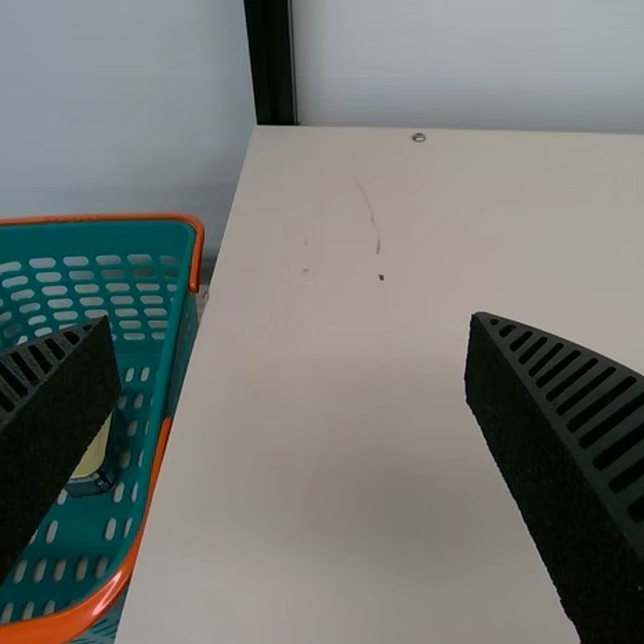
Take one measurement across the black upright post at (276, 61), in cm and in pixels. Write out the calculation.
Real size: about 4.1 cm
Opposite edges: (251, 63), (293, 61)
Apparent size = sqrt((293 - 251)^2 + (63 - 61)^2) = 42 px
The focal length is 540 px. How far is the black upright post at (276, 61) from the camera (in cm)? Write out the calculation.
Distance = focal length * real size / apparent size = 540 * 4.1 / 42 = 52.7 cm
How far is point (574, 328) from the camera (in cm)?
37.2
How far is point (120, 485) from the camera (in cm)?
53.2
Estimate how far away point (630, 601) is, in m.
0.068
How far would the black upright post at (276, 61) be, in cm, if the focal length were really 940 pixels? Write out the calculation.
Distance = focal length * real size / apparent size = 940 * 4.1 / 42 = 91.8 cm
